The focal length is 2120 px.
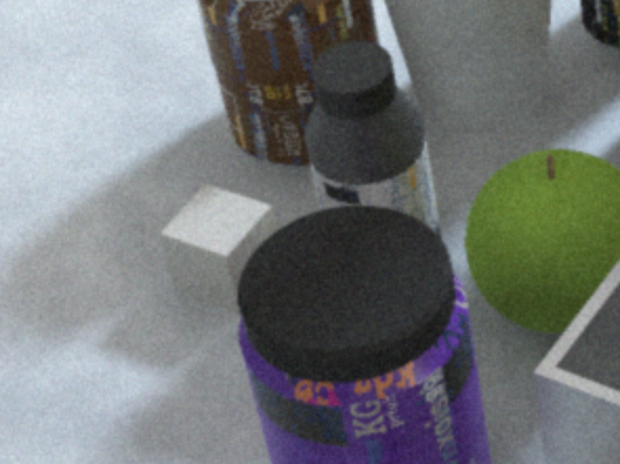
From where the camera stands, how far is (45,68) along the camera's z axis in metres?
0.969

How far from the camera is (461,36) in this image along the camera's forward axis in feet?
2.772

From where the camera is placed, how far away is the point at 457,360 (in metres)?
0.674

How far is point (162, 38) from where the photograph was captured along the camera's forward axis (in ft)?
3.187
